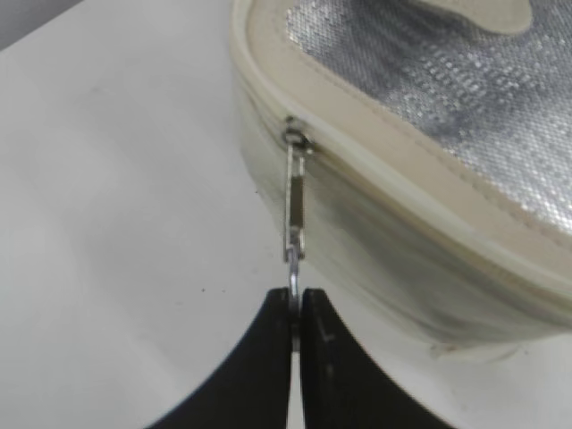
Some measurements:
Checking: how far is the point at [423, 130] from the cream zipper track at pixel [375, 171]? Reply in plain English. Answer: distance from the point at [423, 130] to the cream zipper track at pixel [375, 171] is roughly 0.8 inches
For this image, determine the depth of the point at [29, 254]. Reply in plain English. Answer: From the viewpoint of this photo, the point at [29, 254] is 10.4 inches away.
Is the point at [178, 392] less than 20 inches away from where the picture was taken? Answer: Yes.
